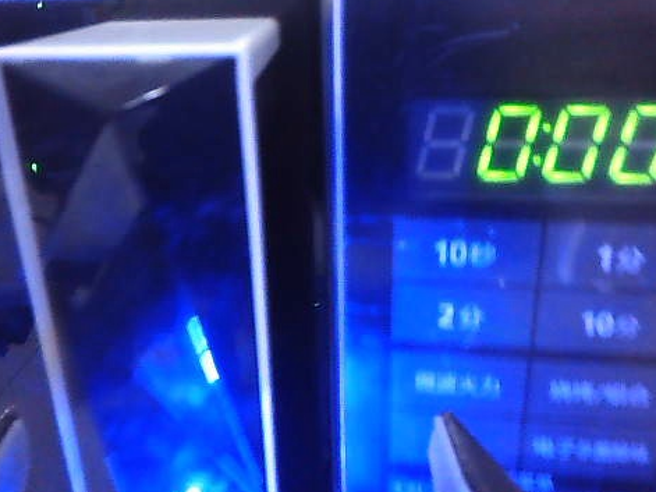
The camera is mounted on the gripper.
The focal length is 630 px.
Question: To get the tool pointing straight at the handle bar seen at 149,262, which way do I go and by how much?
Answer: 13 mm to the left and 18 mm up

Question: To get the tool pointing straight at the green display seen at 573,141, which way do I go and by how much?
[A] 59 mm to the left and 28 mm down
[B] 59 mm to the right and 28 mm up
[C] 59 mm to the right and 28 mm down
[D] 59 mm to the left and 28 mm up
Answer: B

